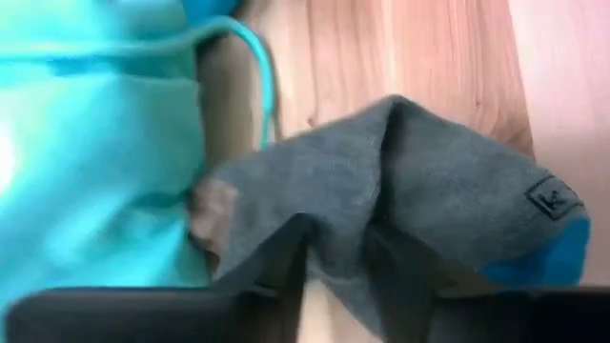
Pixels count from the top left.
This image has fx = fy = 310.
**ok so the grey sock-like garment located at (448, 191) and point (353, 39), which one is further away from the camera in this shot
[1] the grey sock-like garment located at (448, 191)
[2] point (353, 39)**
2

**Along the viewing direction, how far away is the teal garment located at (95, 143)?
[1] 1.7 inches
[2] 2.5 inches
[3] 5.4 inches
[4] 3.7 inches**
4

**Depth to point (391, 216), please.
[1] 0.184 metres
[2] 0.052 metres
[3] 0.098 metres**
3

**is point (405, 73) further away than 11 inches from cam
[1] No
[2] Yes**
1

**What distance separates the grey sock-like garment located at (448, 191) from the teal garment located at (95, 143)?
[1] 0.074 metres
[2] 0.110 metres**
2

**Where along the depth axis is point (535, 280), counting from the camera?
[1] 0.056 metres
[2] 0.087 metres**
2

